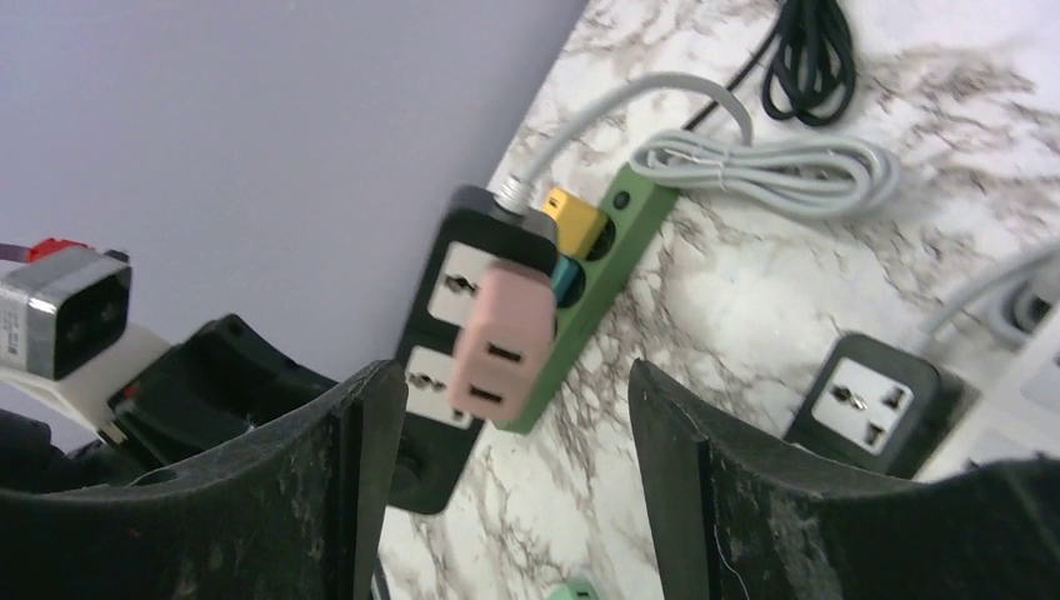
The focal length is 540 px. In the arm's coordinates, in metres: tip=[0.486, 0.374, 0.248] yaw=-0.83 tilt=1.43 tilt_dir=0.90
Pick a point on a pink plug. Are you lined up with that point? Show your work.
Pink plug: pixel (501, 346)
Where the gripper would land if lowered vertically: (837, 472)
Offset right in the image ~ -0.014 m
Offset up in the image ~ 0.014 m
Image right, in the arm's axes = (cos(yaw), sin(yaw)) = (cos(-0.83), sin(-0.83)) = (0.675, -0.738)
Image up, in the arm's axes = (-sin(yaw), cos(yaw)) = (0.738, 0.675)
Move = offset right * image right + offset up * image up = -0.014 * (0.675, -0.738) + 0.014 * (0.738, 0.675) = (0.001, 0.020) m
Target = tip + move = (0.486, 0.374) + (0.001, 0.020) = (0.487, 0.394) m
Distance to move = sqrt(0.001**2 + 0.020**2) = 0.02002 m
Lined up (within 0.02 m)? 0.02002 >= 0.02, so no
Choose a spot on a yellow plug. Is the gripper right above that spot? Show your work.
Yellow plug: pixel (579, 219)
Where the gripper would land if lowered vertically: (837, 472)
Offset right in the image ~ -0.114 m
Offset up in the image ~ 0.194 m
Image right, in the arm's axes = (cos(yaw), sin(yaw)) = (cos(-0.83), sin(-0.83)) = (0.675, -0.738)
Image up, in the arm's axes = (-sin(yaw), cos(yaw)) = (0.738, 0.675)
Move = offset right * image right + offset up * image up = -0.114 * (0.675, -0.738) + 0.194 * (0.738, 0.675) = (0.066, 0.215) m
Target = tip + move = (0.486, 0.374) + (0.066, 0.215) = (0.552, 0.589) m
Distance to move = sqrt(0.066**2 + 0.215**2) = 0.225 m
Lined up (within 0.02 m)? 0.225 >= 0.02, so no
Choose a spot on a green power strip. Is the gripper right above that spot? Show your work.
Green power strip: pixel (638, 203)
Where the gripper would land if lowered vertically: (837, 472)
Offset right in the image ~ -0.080 m
Offset up in the image ~ 0.206 m
Image right, in the arm's axes = (cos(yaw), sin(yaw)) = (cos(-0.83), sin(-0.83)) = (0.675, -0.738)
Image up, in the arm's axes = (-sin(yaw), cos(yaw)) = (0.738, 0.675)
Move = offset right * image right + offset up * image up = -0.080 * (0.675, -0.738) + 0.206 * (0.738, 0.675) = (0.098, 0.198) m
Target = tip + move = (0.486, 0.374) + (0.098, 0.198) = (0.584, 0.572) m
Distance to move = sqrt(0.098**2 + 0.198**2) = 0.221 m
Lined up (within 0.02 m)? 0.221 >= 0.02, so no
